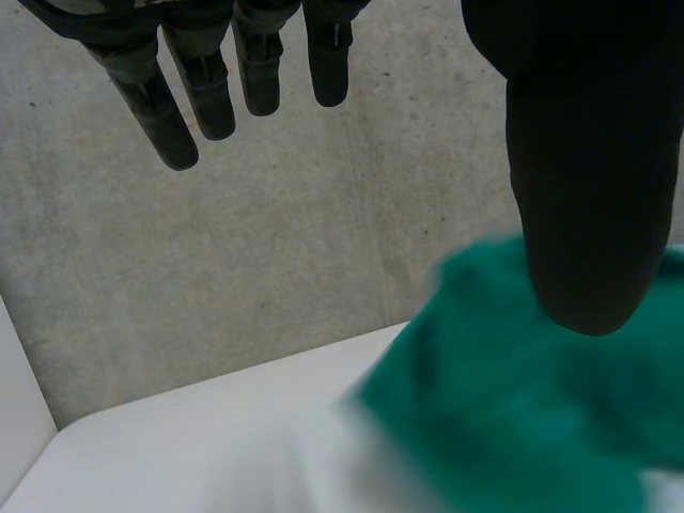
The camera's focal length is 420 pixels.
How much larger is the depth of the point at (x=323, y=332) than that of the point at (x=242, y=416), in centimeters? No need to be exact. 16 cm.
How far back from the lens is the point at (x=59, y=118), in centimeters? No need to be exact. Roughly 59 cm from the viewpoint.
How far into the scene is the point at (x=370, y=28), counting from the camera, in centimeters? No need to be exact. Approximately 66 cm.
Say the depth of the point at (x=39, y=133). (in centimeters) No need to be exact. Somewhere near 59 cm.
